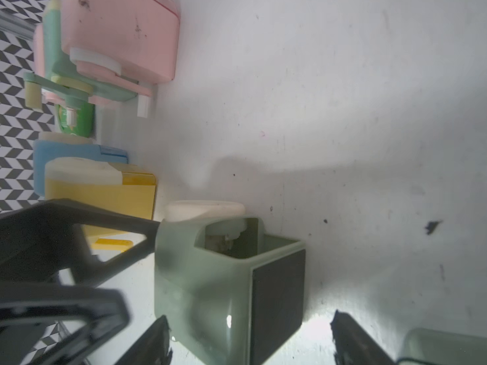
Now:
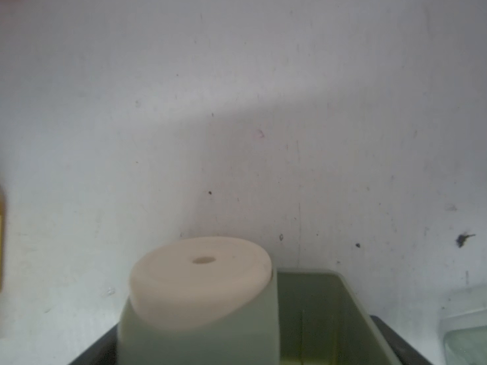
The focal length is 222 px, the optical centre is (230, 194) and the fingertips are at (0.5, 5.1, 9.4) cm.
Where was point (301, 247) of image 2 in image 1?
[284, 218]
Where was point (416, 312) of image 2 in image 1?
[381, 298]
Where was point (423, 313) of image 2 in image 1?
[389, 300]
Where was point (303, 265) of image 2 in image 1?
[284, 233]
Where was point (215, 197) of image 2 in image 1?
[236, 177]
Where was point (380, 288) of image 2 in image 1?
[344, 264]
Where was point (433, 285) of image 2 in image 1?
[400, 272]
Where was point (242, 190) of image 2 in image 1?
[251, 173]
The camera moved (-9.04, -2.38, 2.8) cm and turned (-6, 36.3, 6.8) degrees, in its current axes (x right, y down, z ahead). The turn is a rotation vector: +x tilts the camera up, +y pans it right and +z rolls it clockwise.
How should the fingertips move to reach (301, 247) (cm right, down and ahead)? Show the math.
Match in image 1: (284, 218)
Lens distortion: small
With the camera's turn undone = (284, 218) rotated by (6, -36.3, -6.8) degrees = (139, 197)
Shift in x = 139 − 301 = -162 px
Pixels from centre = 139 − 230 = -91 px
Depth = (focal length × move right − pixels from centre × move ahead) / shift = (222 × (-9.04) − (-91) × 2.8) / (-162) = (-2006.88 − (-254.8)) / (-162) = -1752.08 / (-162) = 10.8 cm
Right of the camera ≈ 3.5 cm
Down from the camera ≈ 2.4 cm
Offset = (right, down, depth) − fingertips = (3.5, 2.4, 10.8) − (0.5, 5.1, 9.4) = (3.0, -2.7, 1.4) cm
Would closing now pinch that exact spot? no
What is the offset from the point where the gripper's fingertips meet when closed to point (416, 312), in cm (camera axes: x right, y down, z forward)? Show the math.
Match in image 1: (381, 298)
Lens distortion: small
With the camera's turn undone = (381, 298) rotated by (6, -36.3, -6.8) degrees = (227, 248)
Shift in x = 227 − 416 = -189 px
Pixels from centre = 227 − 230 = -3 px
Depth = (focal length × move right − pixels from centre × move ahead) / shift = (222 × (-9.04) − (-3) × 2.8) / (-189) = (-2006.88 − (-8.4)) / (-189) = -1998.48 / (-189) = 10.6 cm
Right of the camera ≈ 8.9 cm
Down from the camera ≈ 5.3 cm
Offset = (right, down, depth) − fingertips = (8.9, 5.3, 10.6) − (0.5, 5.1, 9.4) = (8.4, 0.2, 1.2) cm
Would closing now pinch that exact spot? no
